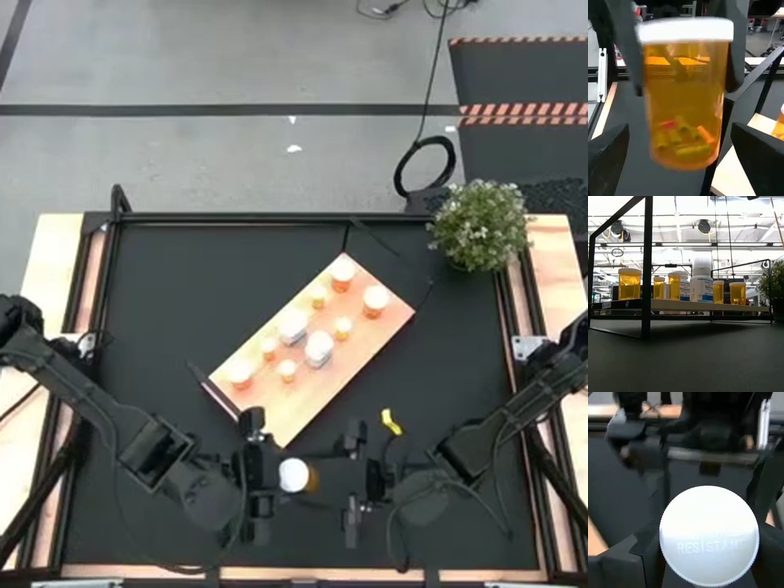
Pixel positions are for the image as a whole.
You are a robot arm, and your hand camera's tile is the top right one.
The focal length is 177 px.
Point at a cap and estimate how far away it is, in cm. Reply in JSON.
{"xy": [685, 31], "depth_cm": 7.0}
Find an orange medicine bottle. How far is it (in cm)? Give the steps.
Location: (686, 103)
Edges: (685, 18), (685, 169)
Size in pixels = 169 − 18 = 151 px
Physical size ≈ 7.5 cm
Distance from the camera = focal length × physical size / size in pixels = 177 × 7.5 / 151 = 8.8 cm
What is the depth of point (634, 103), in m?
0.459
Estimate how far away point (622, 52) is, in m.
0.084
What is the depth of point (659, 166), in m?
0.306
